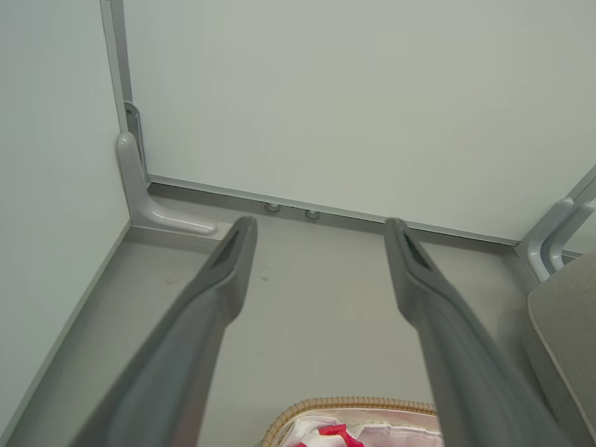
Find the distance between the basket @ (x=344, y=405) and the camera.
Looks like 38.0 centimetres.
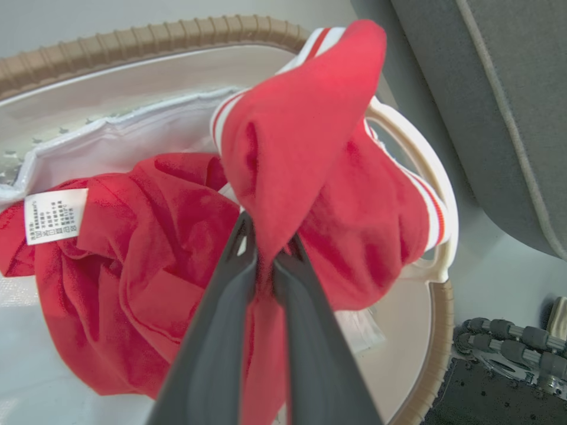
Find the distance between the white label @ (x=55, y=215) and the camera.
Looks like 15.1 centimetres.
